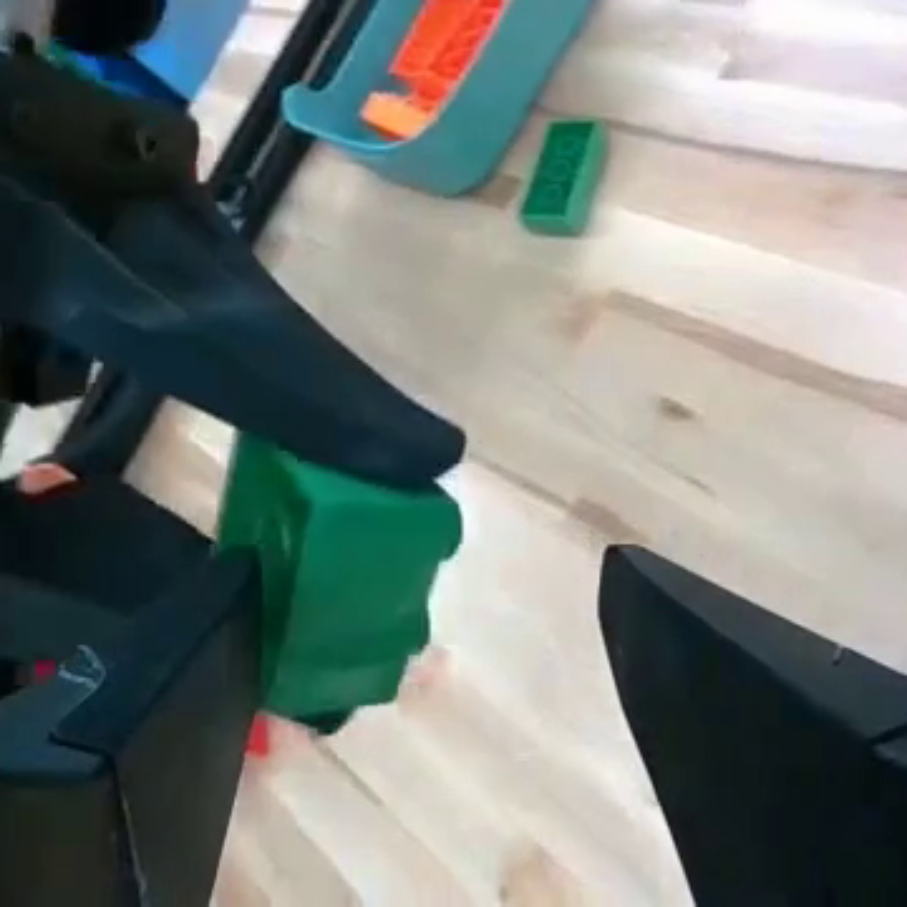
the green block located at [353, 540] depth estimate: 0.099 metres
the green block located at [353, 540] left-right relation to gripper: left
